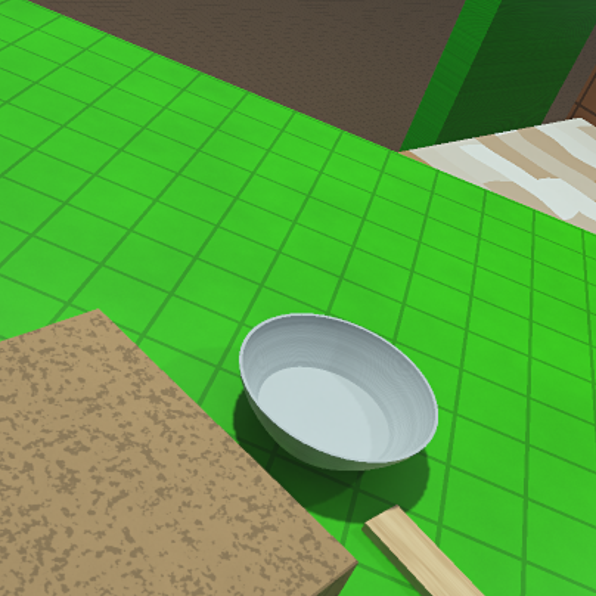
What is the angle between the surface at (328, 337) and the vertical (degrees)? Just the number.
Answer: 31
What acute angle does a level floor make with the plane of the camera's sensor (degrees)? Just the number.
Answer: 56
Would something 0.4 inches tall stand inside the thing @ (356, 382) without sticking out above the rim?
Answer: yes
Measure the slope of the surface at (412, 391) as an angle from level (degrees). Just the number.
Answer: 60
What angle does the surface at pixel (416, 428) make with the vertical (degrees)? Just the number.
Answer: 32
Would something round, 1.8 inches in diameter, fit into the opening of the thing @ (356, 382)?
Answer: yes
